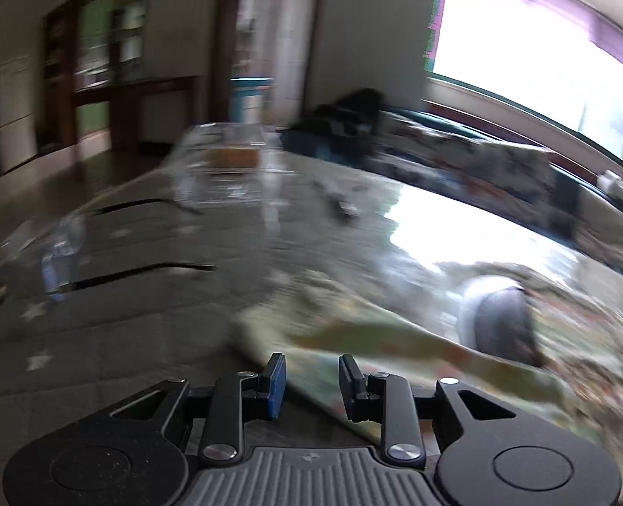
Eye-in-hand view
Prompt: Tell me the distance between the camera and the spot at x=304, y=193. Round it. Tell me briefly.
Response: Depth: 0.44 meters.

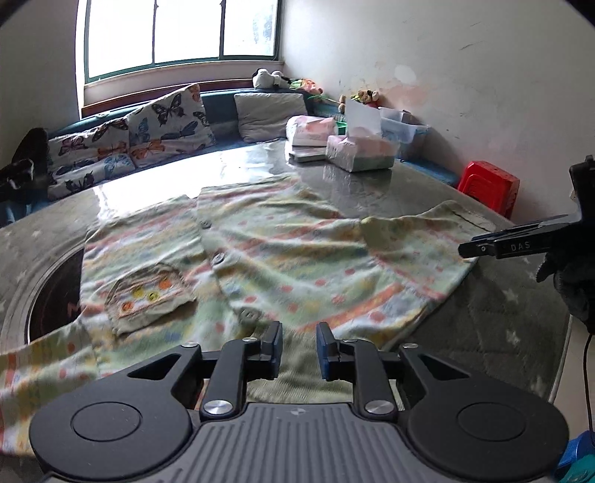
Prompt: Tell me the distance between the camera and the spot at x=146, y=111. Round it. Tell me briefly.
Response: Depth: 1.41 meters.

